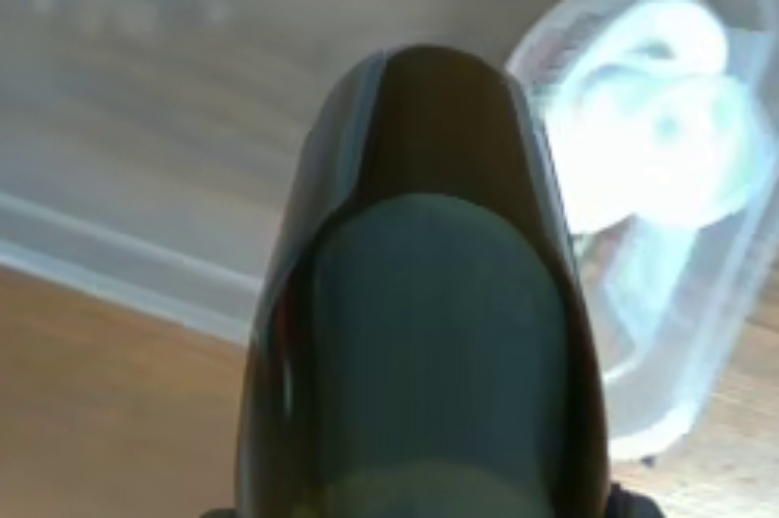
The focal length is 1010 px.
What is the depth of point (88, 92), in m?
0.34
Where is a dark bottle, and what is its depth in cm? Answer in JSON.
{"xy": [422, 447], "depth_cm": 8.2}
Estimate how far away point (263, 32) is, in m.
0.34
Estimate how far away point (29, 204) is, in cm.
35.3
